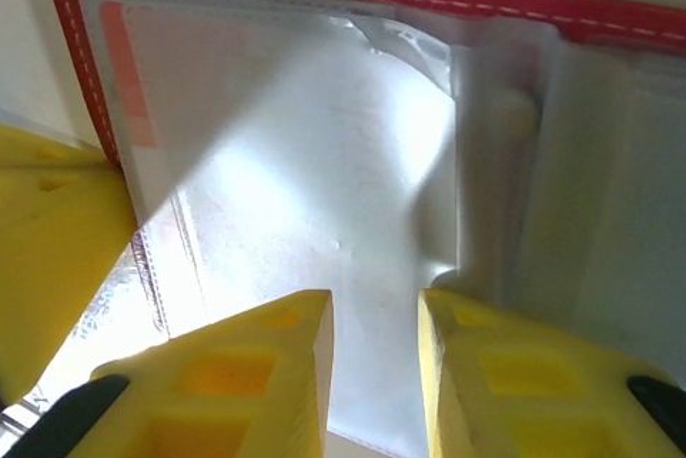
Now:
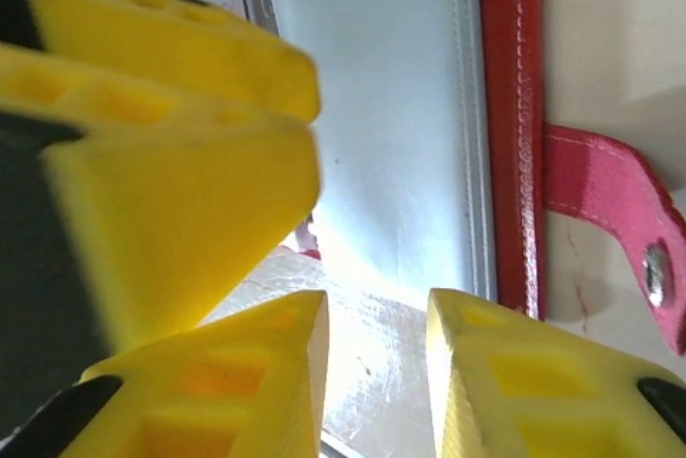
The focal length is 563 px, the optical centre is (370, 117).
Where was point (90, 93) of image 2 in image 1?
moved
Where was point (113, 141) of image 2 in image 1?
moved
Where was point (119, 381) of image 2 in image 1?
on the gripper
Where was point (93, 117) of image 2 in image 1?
moved
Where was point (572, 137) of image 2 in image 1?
out of view
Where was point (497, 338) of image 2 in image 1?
on the gripper
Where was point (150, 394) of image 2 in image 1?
on the gripper
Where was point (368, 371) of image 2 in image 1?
out of view
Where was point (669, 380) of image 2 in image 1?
on the gripper
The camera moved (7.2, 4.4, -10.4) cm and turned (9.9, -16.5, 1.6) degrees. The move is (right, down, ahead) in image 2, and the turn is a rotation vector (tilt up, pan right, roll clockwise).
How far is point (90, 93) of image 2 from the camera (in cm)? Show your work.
In image 1: it moved, so can't triangulate
Depth ≈ 7.9 cm
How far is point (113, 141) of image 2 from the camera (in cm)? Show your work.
In image 1: it moved, so can't triangulate
Depth ≈ 6.7 cm
